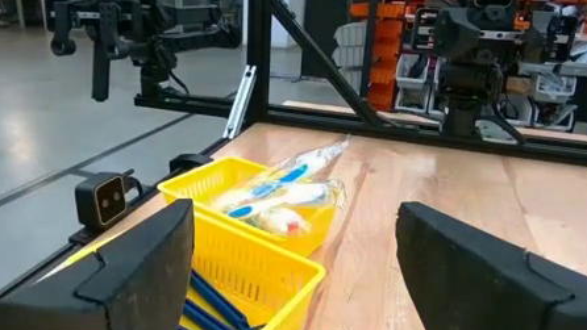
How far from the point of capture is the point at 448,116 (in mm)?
704

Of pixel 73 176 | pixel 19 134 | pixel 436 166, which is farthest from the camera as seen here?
pixel 19 134

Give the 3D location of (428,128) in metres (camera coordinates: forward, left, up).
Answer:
(0.722, -0.219, 0.062)

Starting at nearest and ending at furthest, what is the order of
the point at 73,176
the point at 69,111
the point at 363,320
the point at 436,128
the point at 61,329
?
1. the point at 61,329
2. the point at 363,320
3. the point at 436,128
4. the point at 73,176
5. the point at 69,111

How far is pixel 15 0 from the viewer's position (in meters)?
4.644

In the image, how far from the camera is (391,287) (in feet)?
1.176

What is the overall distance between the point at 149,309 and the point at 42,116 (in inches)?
134.03

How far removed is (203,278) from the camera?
1.215 ft

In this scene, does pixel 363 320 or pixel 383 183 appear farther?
pixel 383 183

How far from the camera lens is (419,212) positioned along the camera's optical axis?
0.098 m

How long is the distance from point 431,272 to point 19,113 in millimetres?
3558

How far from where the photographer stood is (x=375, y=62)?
267.2 centimetres

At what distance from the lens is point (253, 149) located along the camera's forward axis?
2.028 ft

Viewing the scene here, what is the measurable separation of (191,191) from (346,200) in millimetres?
174

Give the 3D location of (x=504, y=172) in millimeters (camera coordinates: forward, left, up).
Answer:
(590, -276, -9)

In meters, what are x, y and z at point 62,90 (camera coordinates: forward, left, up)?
(3.403, 1.969, 0.636)

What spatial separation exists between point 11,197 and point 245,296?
76.96 inches

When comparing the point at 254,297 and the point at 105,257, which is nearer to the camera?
the point at 105,257

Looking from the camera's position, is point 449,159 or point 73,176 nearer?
point 449,159

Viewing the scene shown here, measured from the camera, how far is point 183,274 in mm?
93

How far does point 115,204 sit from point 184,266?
0.385 m

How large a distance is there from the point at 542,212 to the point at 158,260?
20.23 inches

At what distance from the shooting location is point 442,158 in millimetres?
621
